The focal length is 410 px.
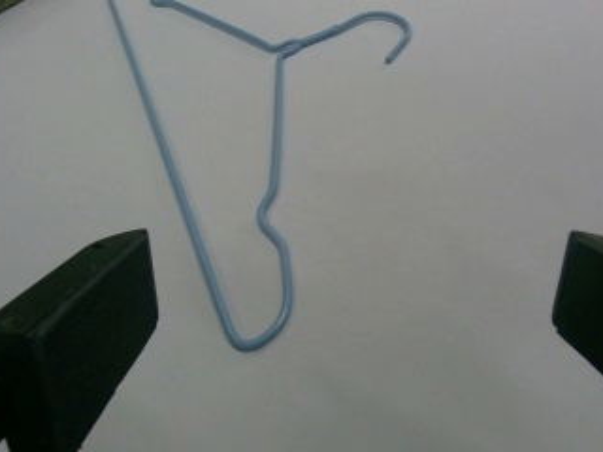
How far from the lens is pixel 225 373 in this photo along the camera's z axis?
0.181 meters

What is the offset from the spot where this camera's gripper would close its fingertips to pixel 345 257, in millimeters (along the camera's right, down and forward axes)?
(10, 9, 94)

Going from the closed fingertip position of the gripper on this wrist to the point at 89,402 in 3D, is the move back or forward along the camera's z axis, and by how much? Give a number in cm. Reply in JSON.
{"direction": "back", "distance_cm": 4.4}

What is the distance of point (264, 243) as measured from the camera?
0.216 m

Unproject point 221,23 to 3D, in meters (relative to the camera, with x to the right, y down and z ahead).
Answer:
(-0.066, -0.168, 0.339)

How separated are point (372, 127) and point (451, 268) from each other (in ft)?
0.343

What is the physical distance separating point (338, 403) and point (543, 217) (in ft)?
0.452

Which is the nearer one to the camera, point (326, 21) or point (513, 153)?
point (513, 153)

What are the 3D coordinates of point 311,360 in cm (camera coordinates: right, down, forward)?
(0.5, 5.9, 17.9)

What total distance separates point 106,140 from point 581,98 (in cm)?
30.4

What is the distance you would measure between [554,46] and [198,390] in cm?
31.0

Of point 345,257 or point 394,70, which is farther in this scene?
point 394,70

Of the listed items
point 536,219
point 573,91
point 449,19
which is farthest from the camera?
point 449,19

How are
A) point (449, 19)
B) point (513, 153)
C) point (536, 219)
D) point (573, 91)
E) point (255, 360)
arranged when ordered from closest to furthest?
point (255, 360)
point (536, 219)
point (513, 153)
point (573, 91)
point (449, 19)

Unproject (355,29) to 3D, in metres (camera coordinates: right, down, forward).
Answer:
(0.042, -0.152, 0.314)

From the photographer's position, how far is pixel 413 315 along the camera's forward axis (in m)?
0.185

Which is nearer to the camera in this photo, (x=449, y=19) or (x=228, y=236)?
(x=228, y=236)

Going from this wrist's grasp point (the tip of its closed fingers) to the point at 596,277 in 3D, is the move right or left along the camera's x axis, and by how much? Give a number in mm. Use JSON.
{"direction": "right", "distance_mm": 47}

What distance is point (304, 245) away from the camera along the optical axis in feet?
0.696

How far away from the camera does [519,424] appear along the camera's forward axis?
0.155 metres

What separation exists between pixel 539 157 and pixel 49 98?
1.100 feet

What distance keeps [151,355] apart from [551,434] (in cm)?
16.9

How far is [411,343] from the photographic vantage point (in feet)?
0.584

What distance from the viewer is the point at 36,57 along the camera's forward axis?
0.340 metres

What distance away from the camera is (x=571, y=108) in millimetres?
242

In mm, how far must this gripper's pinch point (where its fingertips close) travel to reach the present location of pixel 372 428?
90

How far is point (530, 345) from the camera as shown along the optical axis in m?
0.171
